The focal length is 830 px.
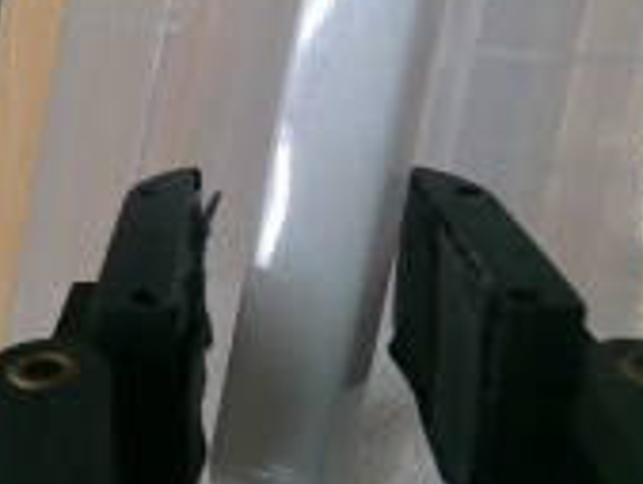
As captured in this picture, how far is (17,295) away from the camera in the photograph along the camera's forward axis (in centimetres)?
44.4

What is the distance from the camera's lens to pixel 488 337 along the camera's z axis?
80 mm

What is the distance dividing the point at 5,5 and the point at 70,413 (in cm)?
46.1

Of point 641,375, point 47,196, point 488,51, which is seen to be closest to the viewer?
point 641,375

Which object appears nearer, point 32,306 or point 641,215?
point 641,215

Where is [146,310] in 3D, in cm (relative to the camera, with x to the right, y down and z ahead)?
(-1.7, 0.6, 7.8)

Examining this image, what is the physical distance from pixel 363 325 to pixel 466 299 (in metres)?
0.015

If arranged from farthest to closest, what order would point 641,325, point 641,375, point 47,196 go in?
point 47,196
point 641,325
point 641,375

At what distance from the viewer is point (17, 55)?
458 millimetres

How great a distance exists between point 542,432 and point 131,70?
36.2 cm

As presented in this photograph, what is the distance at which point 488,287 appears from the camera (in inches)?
3.21

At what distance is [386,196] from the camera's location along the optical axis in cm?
9.5

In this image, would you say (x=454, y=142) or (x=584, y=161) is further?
(x=454, y=142)

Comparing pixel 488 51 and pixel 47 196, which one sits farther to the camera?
pixel 47 196

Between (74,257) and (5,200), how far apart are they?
0.070m

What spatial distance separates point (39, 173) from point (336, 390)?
0.373 metres

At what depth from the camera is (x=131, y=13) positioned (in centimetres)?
41.0

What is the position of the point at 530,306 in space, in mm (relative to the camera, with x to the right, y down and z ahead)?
(18, 6, 78)

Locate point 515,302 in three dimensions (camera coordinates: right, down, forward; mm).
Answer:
(17, 5, 78)

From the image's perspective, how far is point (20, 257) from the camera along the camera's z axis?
17.52 inches

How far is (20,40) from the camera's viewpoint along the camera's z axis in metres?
0.457

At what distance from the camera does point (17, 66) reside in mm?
457
